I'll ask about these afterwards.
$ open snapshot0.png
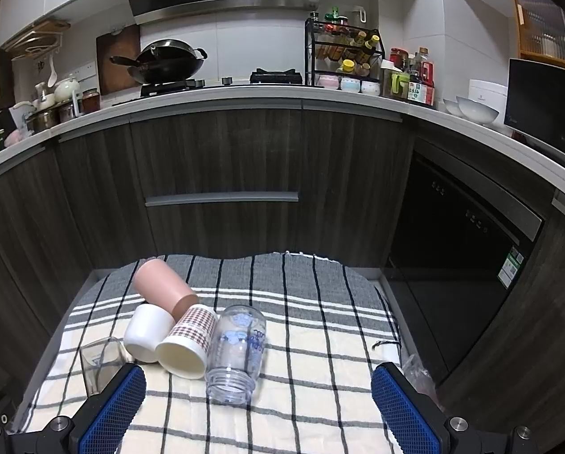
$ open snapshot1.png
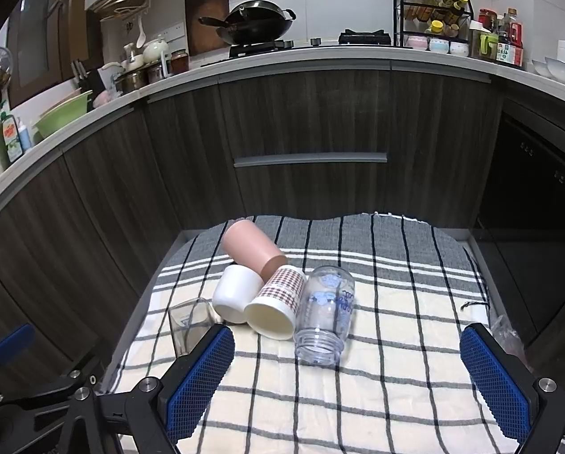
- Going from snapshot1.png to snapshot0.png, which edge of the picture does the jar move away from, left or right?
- Right.
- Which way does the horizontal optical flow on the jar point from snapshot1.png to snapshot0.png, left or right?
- Left.
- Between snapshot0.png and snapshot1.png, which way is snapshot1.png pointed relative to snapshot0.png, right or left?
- Left.
